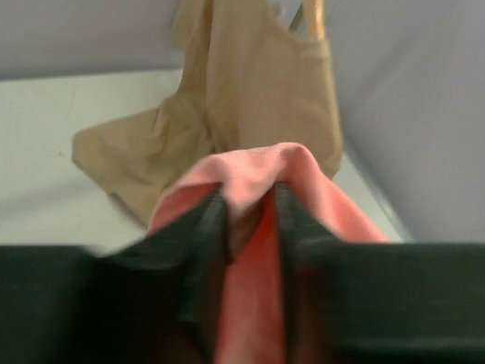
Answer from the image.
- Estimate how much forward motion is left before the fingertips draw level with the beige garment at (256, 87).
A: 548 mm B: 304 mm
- B
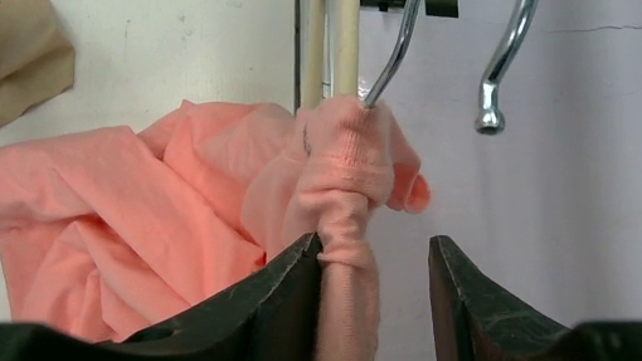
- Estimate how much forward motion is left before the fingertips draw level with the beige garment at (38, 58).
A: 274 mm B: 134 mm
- A
